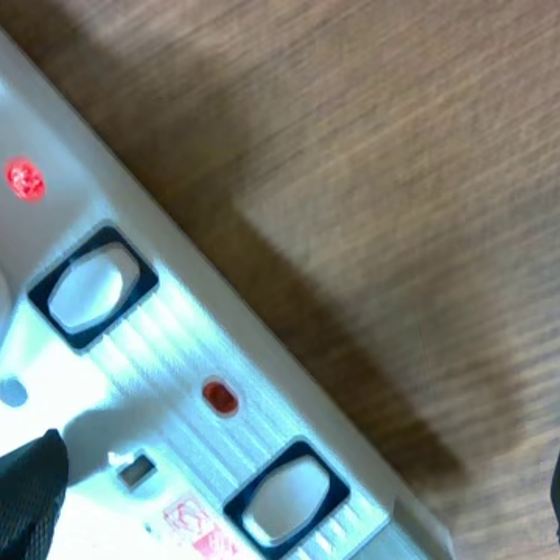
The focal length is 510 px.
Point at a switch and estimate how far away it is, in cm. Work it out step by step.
Location: (290, 497)
Edges: (264, 479), (309, 524)
Apparent size = sqrt((309 - 264)^2 + (524 - 479)^2) = 64 px
True size ≈ 1.2 cm
Depth = focal length * true size / apparent size = 510 * 1.2 / 64 = 9.6 cm
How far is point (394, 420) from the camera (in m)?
0.112
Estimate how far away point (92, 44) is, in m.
0.106
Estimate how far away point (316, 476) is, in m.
0.095
